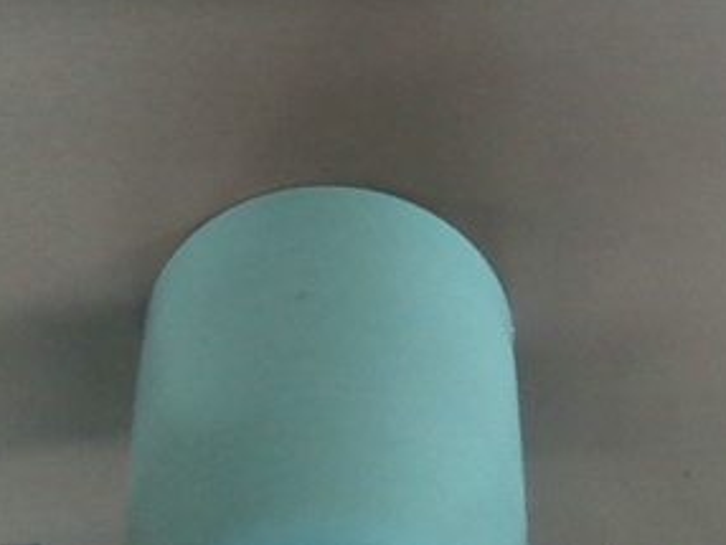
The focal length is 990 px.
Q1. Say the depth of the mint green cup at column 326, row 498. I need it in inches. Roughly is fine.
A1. 5 inches

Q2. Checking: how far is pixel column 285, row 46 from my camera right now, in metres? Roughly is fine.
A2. 0.17 metres

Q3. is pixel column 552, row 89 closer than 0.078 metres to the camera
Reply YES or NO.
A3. NO

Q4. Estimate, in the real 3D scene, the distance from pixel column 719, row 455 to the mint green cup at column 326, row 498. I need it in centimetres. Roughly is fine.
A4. 13 centimetres

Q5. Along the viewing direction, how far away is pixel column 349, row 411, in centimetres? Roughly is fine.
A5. 14 centimetres

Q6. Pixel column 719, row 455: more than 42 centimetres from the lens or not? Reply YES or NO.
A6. NO

